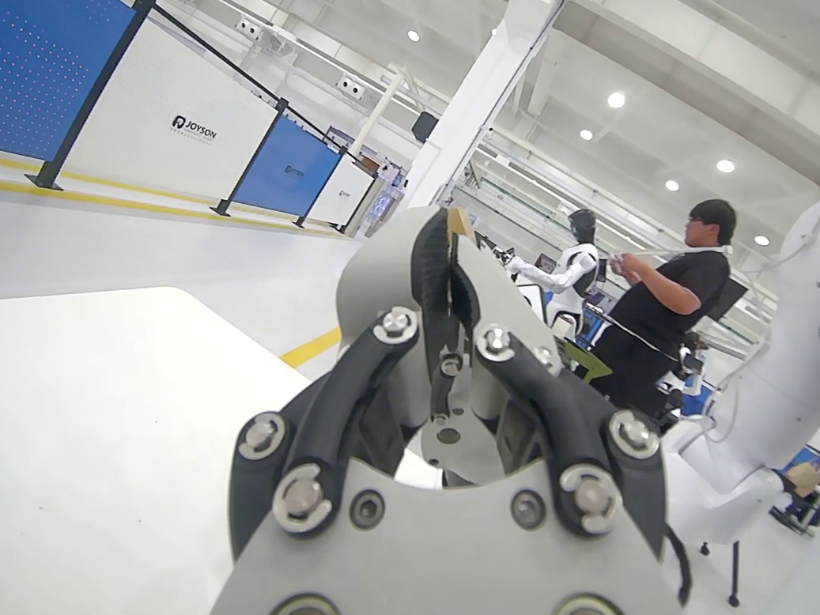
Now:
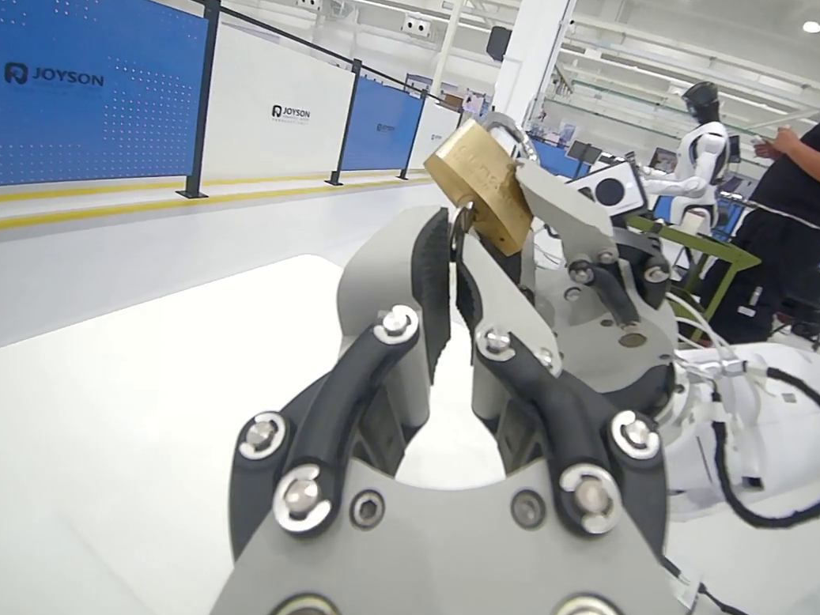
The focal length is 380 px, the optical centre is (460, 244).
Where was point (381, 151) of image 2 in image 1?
[283, 192]
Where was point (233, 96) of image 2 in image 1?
[134, 92]
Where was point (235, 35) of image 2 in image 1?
[157, 33]
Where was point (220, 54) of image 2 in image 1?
[134, 48]
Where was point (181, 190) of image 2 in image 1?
[32, 175]
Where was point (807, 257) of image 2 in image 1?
[647, 374]
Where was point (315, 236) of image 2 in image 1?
[180, 265]
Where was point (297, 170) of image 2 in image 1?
[182, 188]
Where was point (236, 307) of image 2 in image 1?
[71, 332]
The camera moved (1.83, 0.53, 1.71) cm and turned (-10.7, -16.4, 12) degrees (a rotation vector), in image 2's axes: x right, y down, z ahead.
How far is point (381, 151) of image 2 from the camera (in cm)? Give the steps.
Match in image 1: (283, 192)
Lens distortion: small
Without the rotation = (283, 192) rotated by (10.7, 16.4, -12) degrees = (385, 151)
Parallax in x = 385 - 381 = 4 px, too small to triangulate
Estimated depth ≈ 416.2 cm
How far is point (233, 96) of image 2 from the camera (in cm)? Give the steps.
Match in image 1: (134, 92)
Lens distortion: too large to triangulate
Estimated depth ≈ 232.5 cm
